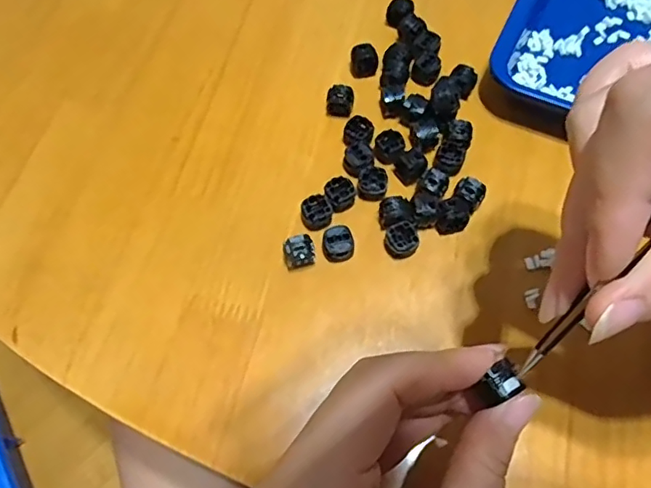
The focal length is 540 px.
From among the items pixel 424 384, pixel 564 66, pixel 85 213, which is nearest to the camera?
pixel 424 384

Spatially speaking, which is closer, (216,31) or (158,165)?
(158,165)

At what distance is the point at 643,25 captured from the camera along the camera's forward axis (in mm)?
333

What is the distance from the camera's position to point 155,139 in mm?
310

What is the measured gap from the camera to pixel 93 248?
0.923ft

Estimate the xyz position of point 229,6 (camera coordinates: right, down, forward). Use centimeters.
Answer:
(-6.3, -15.5, 35.3)

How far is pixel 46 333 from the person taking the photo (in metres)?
0.26

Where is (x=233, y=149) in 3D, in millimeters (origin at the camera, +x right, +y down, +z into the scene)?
(-52, -54, 306)

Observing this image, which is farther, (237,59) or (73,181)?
(237,59)

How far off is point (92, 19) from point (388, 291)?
26.1 cm

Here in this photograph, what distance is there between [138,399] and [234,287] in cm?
6.8

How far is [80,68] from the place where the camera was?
33.4cm

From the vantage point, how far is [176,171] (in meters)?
0.30

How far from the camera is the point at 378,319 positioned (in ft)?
0.86

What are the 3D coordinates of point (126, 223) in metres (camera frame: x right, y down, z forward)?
(-0.105, -0.011, 0.287)

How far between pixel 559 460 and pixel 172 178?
0.773 ft

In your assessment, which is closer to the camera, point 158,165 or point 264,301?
point 264,301

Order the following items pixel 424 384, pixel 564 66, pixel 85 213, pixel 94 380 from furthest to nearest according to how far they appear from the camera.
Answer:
pixel 564 66
pixel 85 213
pixel 94 380
pixel 424 384

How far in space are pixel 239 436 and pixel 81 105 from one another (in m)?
0.21

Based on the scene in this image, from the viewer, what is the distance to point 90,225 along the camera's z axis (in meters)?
0.29

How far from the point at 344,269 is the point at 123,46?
0.675 feet

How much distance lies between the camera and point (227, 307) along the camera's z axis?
0.27 metres

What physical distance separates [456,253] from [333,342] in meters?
0.08
